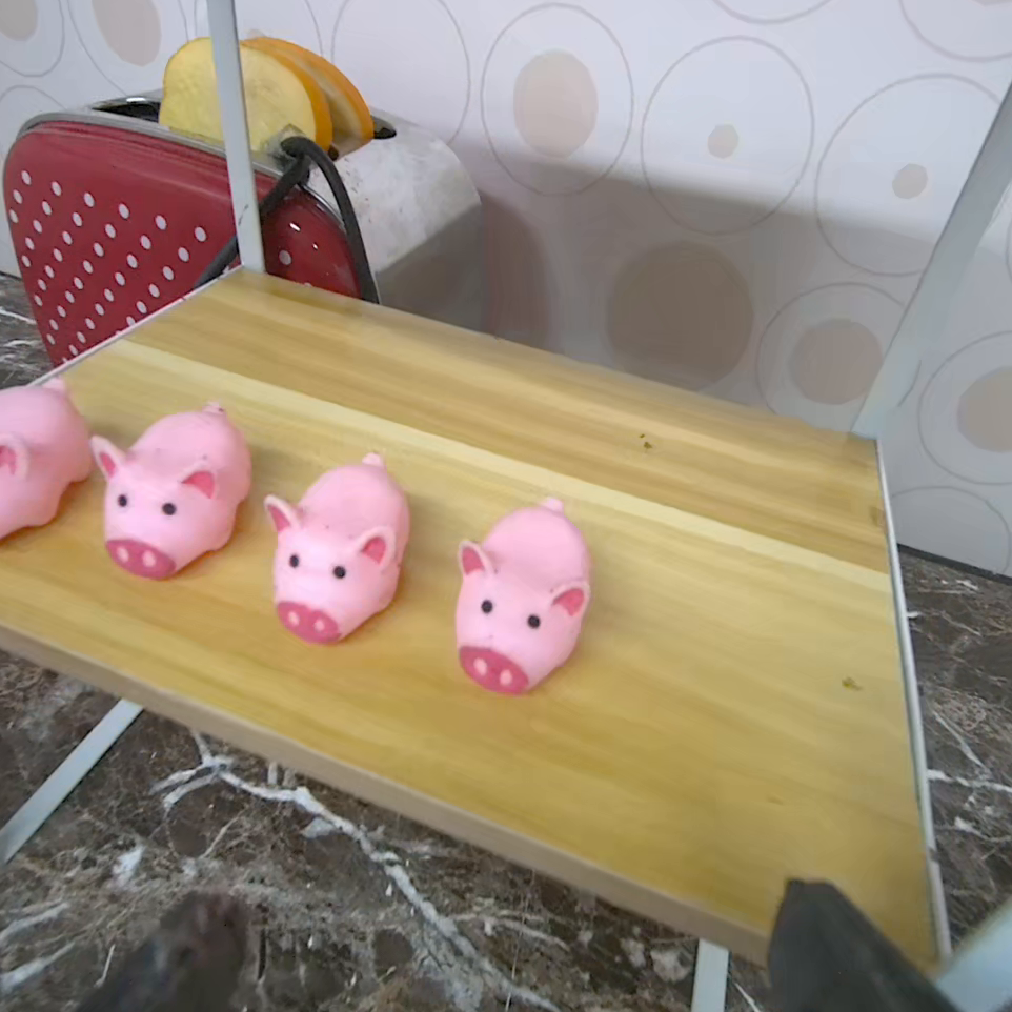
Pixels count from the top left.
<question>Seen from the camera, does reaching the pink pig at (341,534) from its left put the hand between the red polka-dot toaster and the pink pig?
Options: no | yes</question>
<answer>yes</answer>
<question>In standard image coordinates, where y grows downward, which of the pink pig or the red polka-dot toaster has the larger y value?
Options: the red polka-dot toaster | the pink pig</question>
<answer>the pink pig</answer>
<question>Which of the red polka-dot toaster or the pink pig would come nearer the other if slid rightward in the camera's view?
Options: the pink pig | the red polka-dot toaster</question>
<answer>the red polka-dot toaster</answer>
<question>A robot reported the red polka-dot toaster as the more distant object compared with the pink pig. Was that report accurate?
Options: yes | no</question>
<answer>yes</answer>
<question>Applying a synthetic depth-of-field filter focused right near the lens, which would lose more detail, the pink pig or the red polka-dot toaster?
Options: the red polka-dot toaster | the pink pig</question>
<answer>the red polka-dot toaster</answer>
